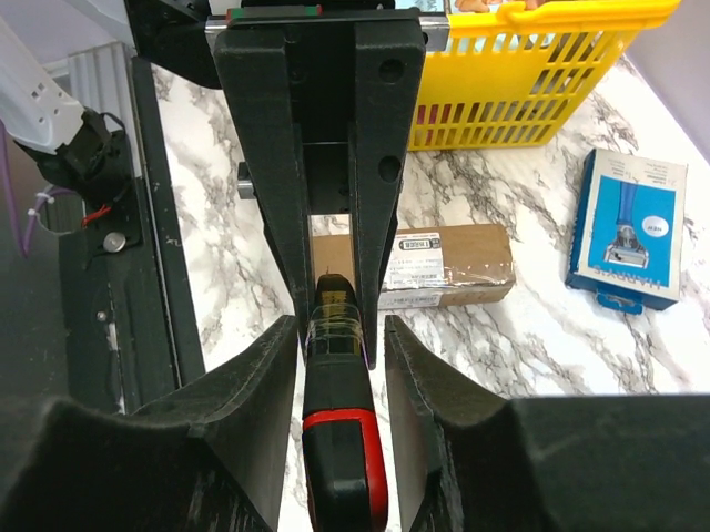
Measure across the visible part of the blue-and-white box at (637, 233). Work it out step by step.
Actual size ~ 12.1 cm
Edge pixels: (576, 224), (681, 241)
Size in the image = sqrt((681 - 576)**2 + (241 - 224)**2) = 106 px
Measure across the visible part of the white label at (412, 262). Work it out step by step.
Actual size ~ 6.4 cm
Edge pixels: (411, 233), (414, 289)
Size in the image = sqrt((414 - 411)**2 + (289 - 233)**2) = 56 px
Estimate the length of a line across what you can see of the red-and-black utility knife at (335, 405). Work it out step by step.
Actual size ~ 1.6 cm
Edge pixels: (304, 409), (372, 401)
Size in the image = sqrt((372 - 304)**2 + (409 - 401)**2) = 68 px
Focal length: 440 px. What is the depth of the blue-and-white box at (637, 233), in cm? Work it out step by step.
Distance from the camera = focal length * actual size / size in the image = 440 * 12.1 / 106 = 50.2 cm
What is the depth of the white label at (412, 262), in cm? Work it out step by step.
Distance from the camera = focal length * actual size / size in the image = 440 * 6.4 / 56 = 50.3 cm
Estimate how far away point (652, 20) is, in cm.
38.3
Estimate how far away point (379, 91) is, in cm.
13.5
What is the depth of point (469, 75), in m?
0.461
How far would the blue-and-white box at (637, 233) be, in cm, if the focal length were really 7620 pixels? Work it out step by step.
Distance from the camera = focal length * actual size / size in the image = 7620 * 12.1 / 106 = 869.8 cm
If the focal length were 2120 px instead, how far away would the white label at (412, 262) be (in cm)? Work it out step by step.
Distance from the camera = focal length * actual size / size in the image = 2120 * 6.4 / 56 = 242.3 cm
